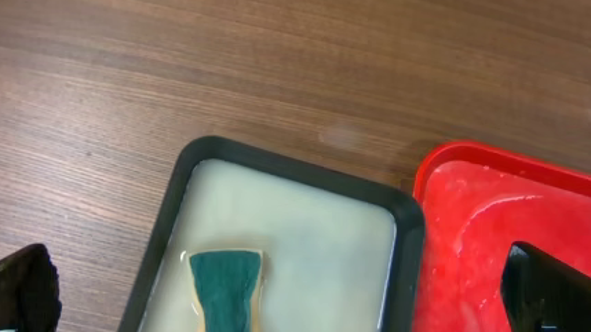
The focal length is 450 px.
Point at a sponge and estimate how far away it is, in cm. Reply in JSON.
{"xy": [226, 269], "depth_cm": 30.7}
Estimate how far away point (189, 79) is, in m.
0.388
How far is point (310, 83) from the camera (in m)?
0.400
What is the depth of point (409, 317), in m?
0.310
